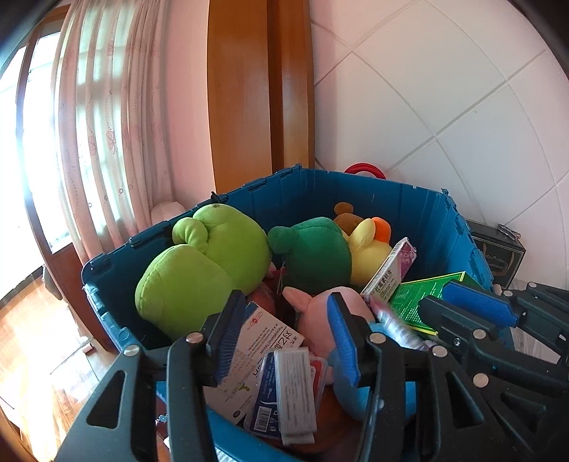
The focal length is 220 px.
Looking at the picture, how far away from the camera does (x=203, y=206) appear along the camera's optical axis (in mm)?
302

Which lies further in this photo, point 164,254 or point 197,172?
point 197,172

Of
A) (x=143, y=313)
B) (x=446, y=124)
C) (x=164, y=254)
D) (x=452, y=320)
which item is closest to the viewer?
(x=452, y=320)

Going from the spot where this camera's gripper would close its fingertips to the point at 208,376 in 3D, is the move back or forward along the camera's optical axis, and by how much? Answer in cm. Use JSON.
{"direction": "back", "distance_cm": 6.8}

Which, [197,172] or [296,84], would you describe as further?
[197,172]

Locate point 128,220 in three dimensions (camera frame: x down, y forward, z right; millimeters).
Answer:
(-105, 967, -835)

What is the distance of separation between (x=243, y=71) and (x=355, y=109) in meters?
0.396

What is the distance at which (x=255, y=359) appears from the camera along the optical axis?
18.4 centimetres

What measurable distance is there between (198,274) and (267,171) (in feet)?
1.902

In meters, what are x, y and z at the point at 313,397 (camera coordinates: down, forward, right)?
(0.118, 0.132, 0.022)

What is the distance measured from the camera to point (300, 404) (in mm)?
128

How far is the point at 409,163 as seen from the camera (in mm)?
594

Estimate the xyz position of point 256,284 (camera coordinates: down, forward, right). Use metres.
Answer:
(0.057, 0.274, -0.034)

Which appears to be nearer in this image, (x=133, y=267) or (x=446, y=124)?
(x=133, y=267)

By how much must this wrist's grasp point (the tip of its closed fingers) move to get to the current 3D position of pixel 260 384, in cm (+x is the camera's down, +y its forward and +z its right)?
(7.7, 1.2, -1.8)

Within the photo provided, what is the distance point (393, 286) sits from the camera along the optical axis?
226mm

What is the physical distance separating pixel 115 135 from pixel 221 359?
1218 millimetres

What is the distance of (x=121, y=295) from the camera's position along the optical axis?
7.69 inches

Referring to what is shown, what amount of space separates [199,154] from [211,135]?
343 millimetres

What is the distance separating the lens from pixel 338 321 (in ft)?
0.302

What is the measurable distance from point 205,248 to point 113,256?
11.2cm

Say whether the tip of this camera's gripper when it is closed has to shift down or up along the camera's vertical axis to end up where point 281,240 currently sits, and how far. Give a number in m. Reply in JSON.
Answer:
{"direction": "up", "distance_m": 0.035}

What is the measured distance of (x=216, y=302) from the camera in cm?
19.3

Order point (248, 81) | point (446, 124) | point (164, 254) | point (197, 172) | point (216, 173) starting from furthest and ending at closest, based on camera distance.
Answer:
point (197, 172) → point (216, 173) → point (248, 81) → point (446, 124) → point (164, 254)

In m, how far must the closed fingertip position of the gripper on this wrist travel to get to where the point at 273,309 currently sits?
0.148

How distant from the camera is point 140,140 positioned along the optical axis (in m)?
0.893

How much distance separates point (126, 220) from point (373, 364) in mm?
1268
